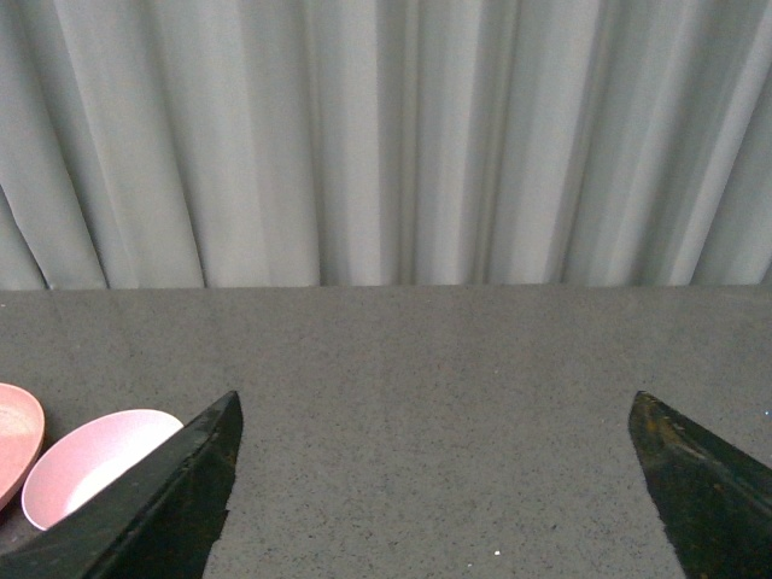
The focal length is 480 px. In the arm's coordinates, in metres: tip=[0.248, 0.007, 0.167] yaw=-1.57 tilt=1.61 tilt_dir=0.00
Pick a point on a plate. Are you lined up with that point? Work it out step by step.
Plate: pixel (109, 445)
Where the gripper would land, going straight down: below the picture
Gap right in the picture ≈ -0.261 m
Gap up in the picture ≈ 0.236 m
Picture right, in the arm's axes = (cos(yaw), sin(yaw)) = (cos(-1.57), sin(-1.57)) = (0.001, -1.000)
Picture up, in the arm's axes = (-sin(yaw), cos(yaw)) = (1.000, 0.001)
Move = gap right × picture right + gap up × picture up = -0.261 × (0.001, -1.000) + 0.236 × (1.000, 0.001) = (0.236, 0.261) m
New position = tip + move = (0.248, 0.007) + (0.236, 0.261) = (0.484, 0.268) m
Distance to move = √(0.236² + 0.261²) = 0.352 m
Lined up (within 0.02 m)? 0.352 ≥ 0.02, so no
